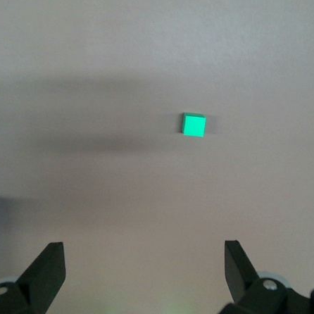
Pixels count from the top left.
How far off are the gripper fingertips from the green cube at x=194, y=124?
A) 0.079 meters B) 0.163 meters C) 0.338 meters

C

